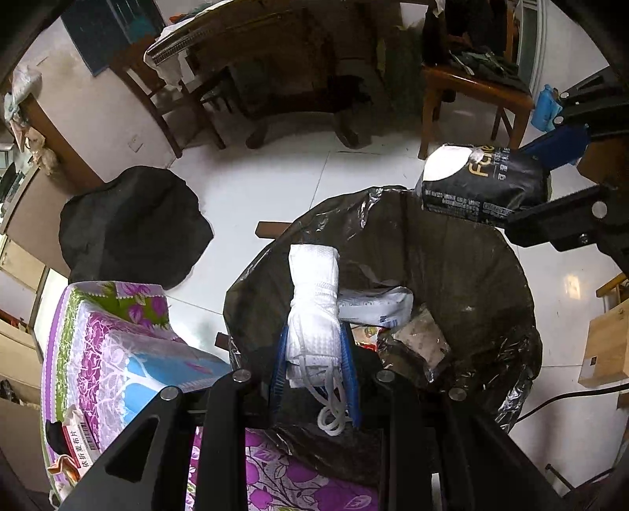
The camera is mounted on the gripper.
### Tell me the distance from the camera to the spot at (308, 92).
Roughly 34.5 in.

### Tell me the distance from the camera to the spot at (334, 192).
Roughly 33.2 in.

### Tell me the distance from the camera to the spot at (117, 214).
Roughly 28.3 in.

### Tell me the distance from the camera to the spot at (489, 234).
Roughly 6.2 in.

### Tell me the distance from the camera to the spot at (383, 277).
Roughly 11.0 in.

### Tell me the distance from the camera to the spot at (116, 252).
Roughly 26.7 in.

